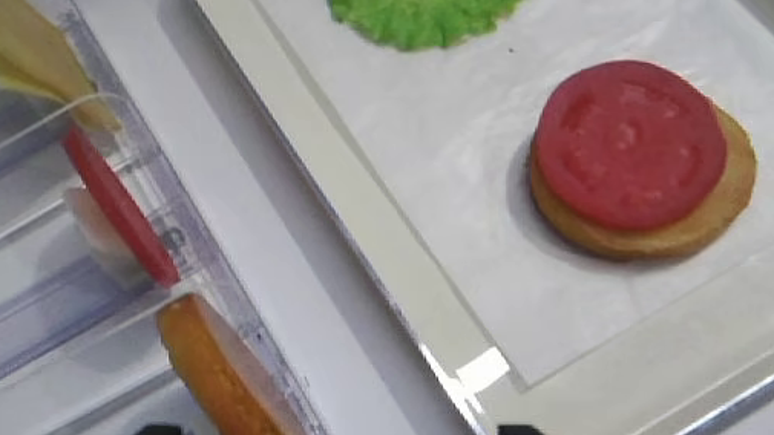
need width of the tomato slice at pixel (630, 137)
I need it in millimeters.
82 millimeters.

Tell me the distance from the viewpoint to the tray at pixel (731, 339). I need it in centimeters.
33.2 centimeters.

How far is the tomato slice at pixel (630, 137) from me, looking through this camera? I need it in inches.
13.5 inches.

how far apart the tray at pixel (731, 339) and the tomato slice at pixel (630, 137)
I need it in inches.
3.9 inches.

